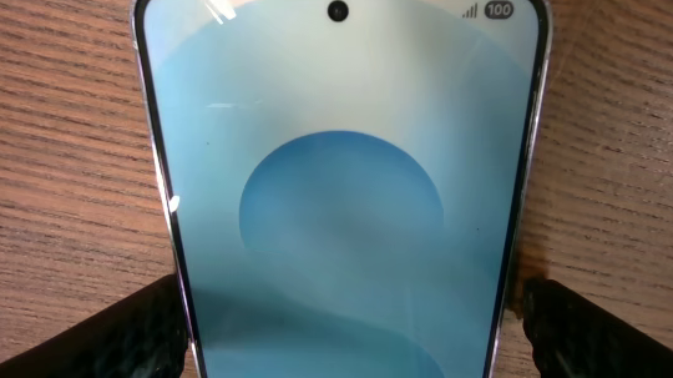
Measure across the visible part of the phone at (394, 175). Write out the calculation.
True size ≈ 7.1 cm
Edges: (157, 175), (526, 175)
Size in the image = 526 - 157 = 369 px
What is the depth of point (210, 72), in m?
0.070
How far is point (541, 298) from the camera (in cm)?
9.1
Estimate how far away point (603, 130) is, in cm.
8.2
